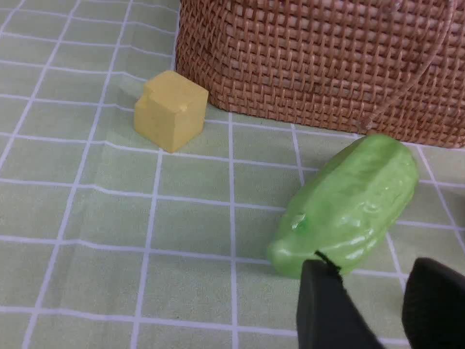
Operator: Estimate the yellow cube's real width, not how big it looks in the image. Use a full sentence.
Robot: The real-world width of the yellow cube is close to 1.9 inches.
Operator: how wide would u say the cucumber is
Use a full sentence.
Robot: To fit around the cucumber, the fingers should spread 1.8 inches.
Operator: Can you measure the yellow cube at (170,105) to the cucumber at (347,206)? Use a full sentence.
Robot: The straight-line distance between the yellow cube at (170,105) and the cucumber at (347,206) is 4.7 inches.
